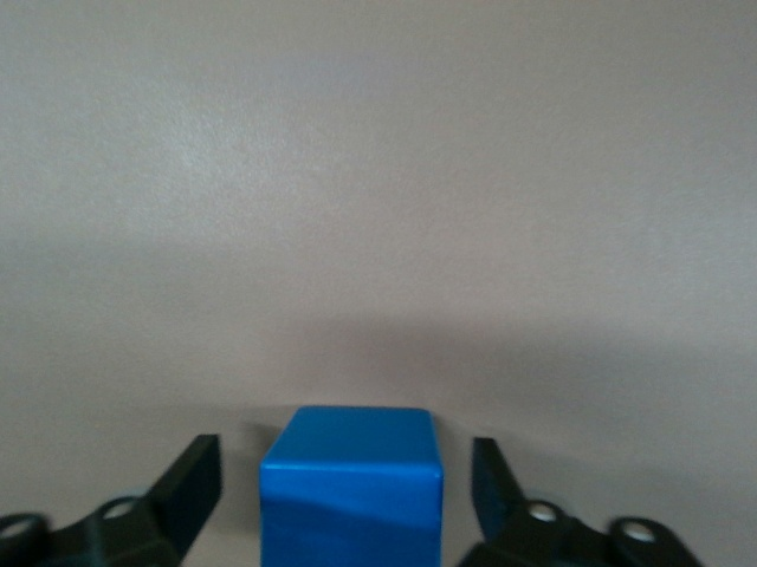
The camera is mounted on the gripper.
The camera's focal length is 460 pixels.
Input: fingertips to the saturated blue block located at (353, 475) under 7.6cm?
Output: Yes.
